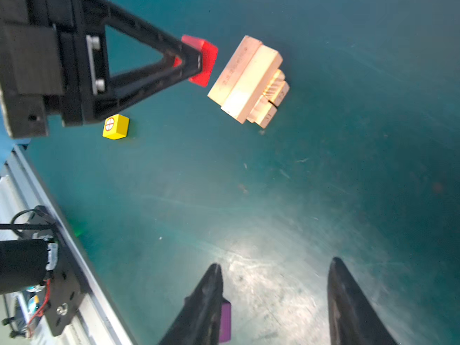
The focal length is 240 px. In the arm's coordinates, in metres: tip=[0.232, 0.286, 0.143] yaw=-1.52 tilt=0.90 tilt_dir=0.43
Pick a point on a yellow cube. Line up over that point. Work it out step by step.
Yellow cube: pixel (115, 129)
Going straight down, the gripper lands at: (325, 250)
Error right in the image ~ -0.294 m
Error up in the image ~ 0.148 m
Image right, in the arm's axes = (cos(yaw), sin(yaw)) = (cos(-1.52), sin(-1.52)) = (0.051, -0.999)
Image up, in the arm's axes = (-sin(yaw), cos(yaw)) = (0.999, 0.051)
Move = error right * image right + error up * image up = -0.294 * (0.051, -0.999) + 0.148 * (0.999, 0.051) = (0.133, 0.301) m
Target = tip + move = (0.232, 0.286) + (0.133, 0.301) = (0.365, 0.587) m
Distance to move = sqrt(0.133**2 + 0.301**2) = 0.329 m
Lined up to begin with (within 0.02 m)? 0.329 >= 0.02, so no
